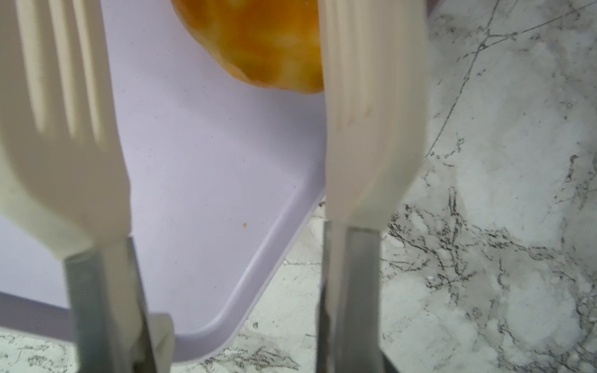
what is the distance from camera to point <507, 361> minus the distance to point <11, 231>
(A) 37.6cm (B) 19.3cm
(B) 19.3cm
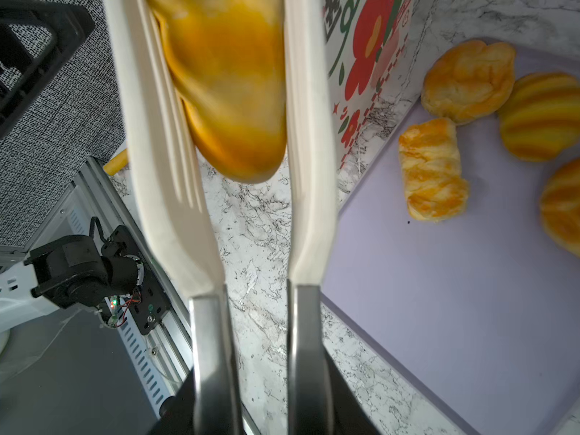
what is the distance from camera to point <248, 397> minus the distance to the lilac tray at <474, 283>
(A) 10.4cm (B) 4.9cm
(B) 4.9cm
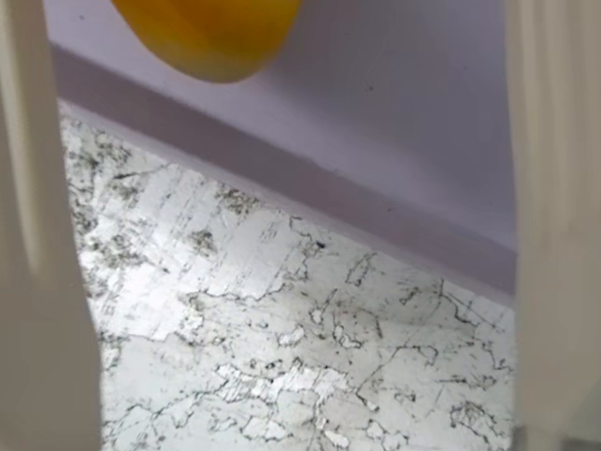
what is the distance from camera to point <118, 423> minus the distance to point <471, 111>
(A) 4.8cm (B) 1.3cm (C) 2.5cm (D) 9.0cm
(C) 2.5cm
